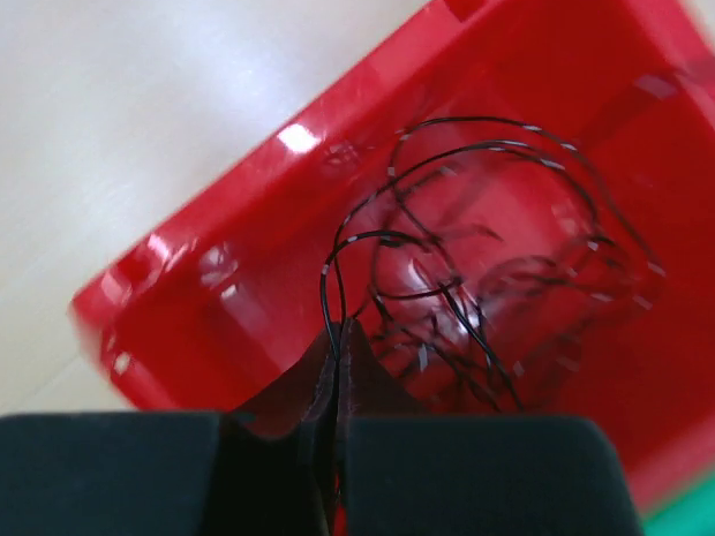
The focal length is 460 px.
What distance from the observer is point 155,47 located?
17.2 centimetres

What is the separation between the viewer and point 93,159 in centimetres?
17.6

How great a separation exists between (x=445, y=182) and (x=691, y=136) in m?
0.081

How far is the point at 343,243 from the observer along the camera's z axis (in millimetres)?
182

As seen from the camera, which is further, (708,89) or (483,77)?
(483,77)

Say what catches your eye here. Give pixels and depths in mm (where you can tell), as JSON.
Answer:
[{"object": "red bin", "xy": [220, 304], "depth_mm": 185}, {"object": "dark wire", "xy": [484, 212]}]

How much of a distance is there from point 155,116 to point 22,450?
0.551 ft

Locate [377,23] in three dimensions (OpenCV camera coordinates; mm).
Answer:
(8, -92, 171)

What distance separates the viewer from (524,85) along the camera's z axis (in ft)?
0.551

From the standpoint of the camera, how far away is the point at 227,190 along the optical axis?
0.122 meters

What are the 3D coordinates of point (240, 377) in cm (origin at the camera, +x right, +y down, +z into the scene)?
(-4.8, 4.5, 18.6)

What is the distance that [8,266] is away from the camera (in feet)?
0.593

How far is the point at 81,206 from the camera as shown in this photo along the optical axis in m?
0.178

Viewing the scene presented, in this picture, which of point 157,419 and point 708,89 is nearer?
point 157,419

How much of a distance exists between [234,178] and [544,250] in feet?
0.422

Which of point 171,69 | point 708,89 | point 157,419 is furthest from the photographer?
point 171,69

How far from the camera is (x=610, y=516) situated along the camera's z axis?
29mm
